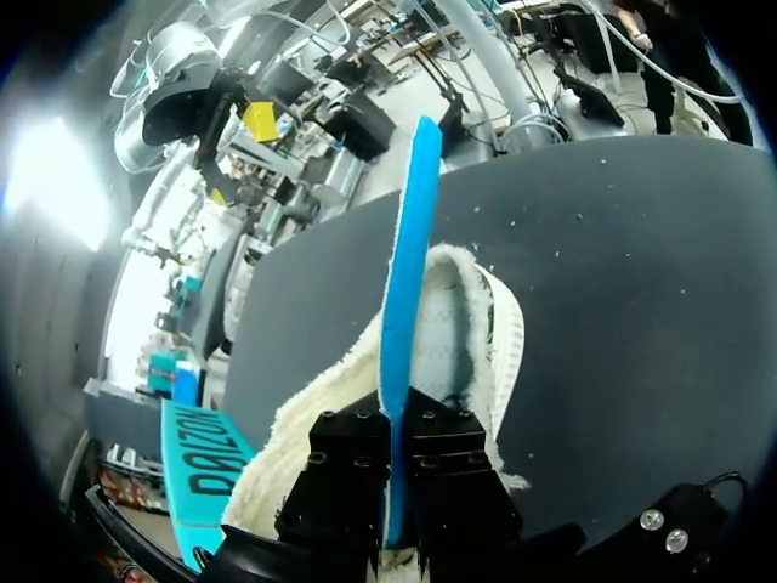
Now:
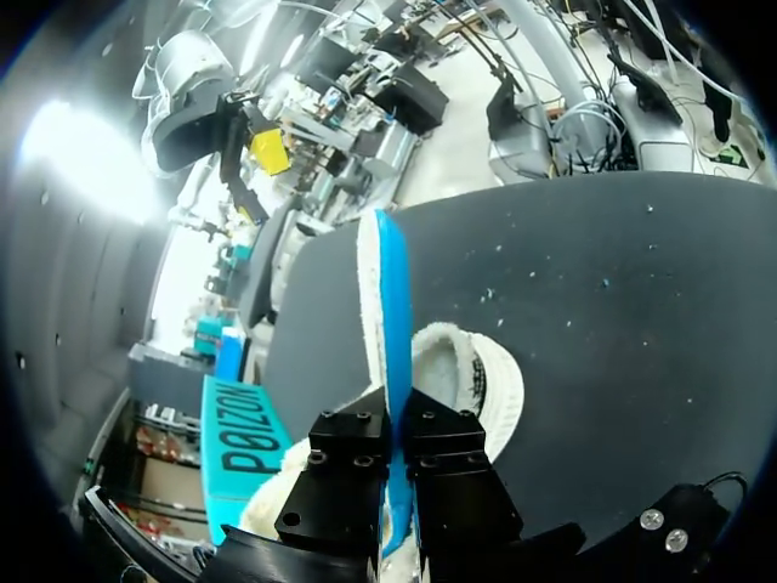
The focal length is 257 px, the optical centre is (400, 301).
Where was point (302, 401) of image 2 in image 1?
[272, 413]
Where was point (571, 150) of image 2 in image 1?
hidden
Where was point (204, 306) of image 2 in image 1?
[155, 345]
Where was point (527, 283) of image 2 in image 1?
[509, 231]
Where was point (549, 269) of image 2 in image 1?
[527, 216]
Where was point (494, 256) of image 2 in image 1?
[474, 216]
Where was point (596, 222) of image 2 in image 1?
[561, 177]
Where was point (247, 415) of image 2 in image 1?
[210, 438]
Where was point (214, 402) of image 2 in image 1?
[174, 424]
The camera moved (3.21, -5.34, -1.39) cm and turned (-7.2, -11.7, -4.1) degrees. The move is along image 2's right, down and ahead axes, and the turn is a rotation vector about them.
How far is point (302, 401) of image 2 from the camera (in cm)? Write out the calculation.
In image 1: (272, 413)
Lens distortion: too large to triangulate
Estimated depth ≈ 36.5 cm
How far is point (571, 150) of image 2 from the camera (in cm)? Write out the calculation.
In image 1: hidden, so can't triangulate
Estimated depth ≈ 60.8 cm
